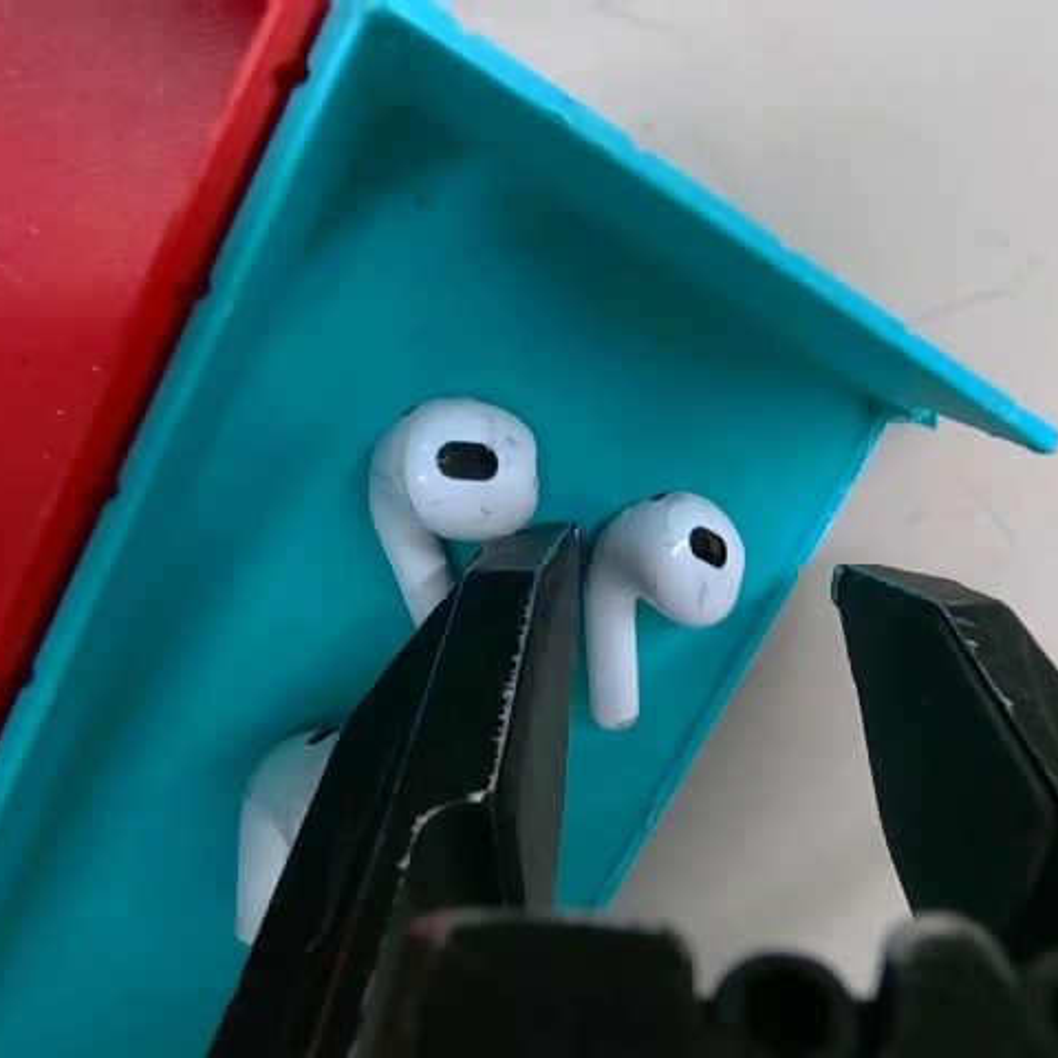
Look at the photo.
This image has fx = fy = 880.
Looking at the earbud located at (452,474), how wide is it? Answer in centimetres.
About 2.0 centimetres

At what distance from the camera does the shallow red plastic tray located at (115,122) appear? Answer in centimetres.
About 8.3 centimetres

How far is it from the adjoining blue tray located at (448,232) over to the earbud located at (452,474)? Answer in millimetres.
About 26 millimetres

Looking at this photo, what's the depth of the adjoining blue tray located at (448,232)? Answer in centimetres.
About 9.1 centimetres

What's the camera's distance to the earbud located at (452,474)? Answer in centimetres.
About 8.9 centimetres

